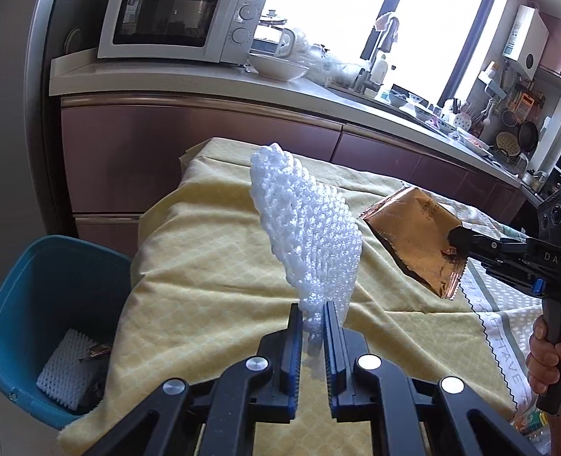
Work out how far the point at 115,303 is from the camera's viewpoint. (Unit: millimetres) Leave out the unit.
287

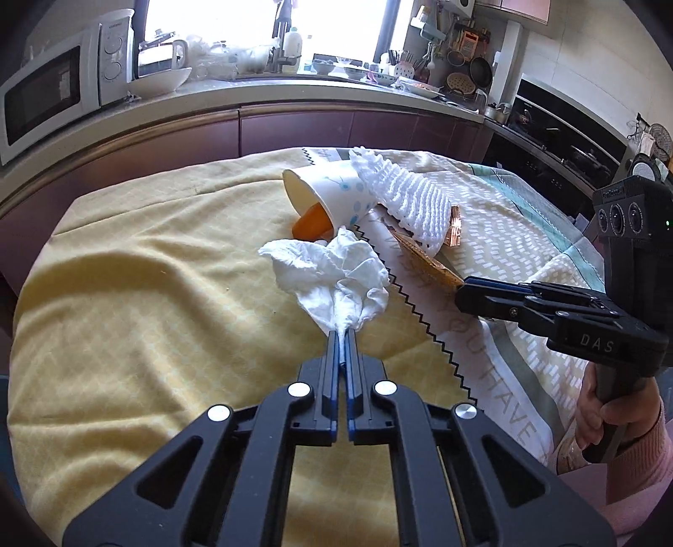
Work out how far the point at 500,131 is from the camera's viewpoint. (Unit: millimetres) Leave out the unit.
1089

